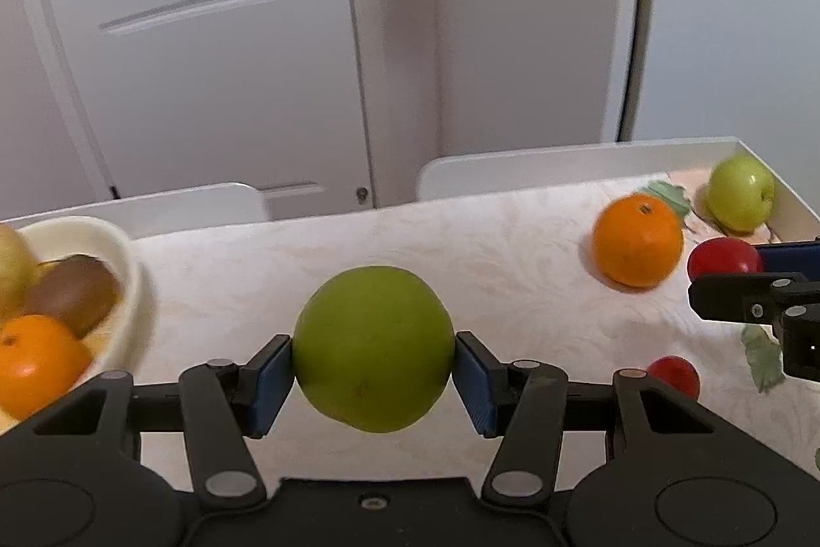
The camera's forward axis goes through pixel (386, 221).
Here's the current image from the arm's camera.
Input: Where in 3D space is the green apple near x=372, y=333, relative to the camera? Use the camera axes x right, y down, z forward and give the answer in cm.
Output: (-0.1, 2.6, 12.6)
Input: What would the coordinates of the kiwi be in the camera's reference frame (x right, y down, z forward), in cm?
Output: (-17.4, 3.3, 24.6)
